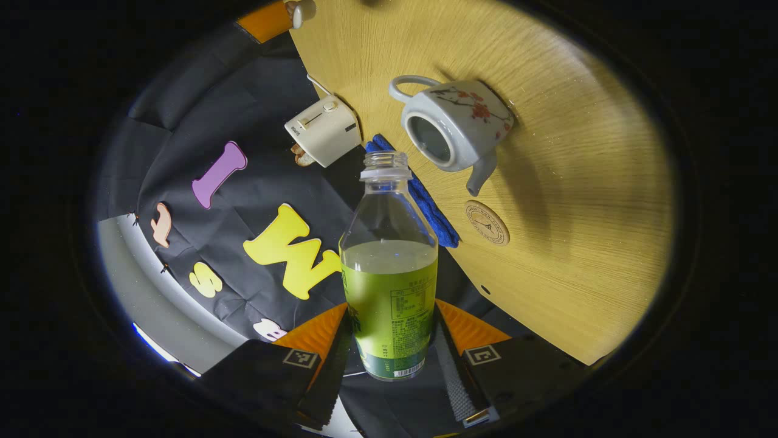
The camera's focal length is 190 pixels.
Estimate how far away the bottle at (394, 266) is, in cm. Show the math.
Physical size ≈ 5.1 cm
Edge pixels: (341, 266), (436, 266)
Size in the image = 436 - 341 = 95 px
Distance from the camera = focal length × physical size / size in the image = 190 × 5.1 / 95 = 10.2 cm
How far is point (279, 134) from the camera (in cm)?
51.8
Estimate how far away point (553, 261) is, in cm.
17.2
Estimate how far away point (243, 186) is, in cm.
52.0
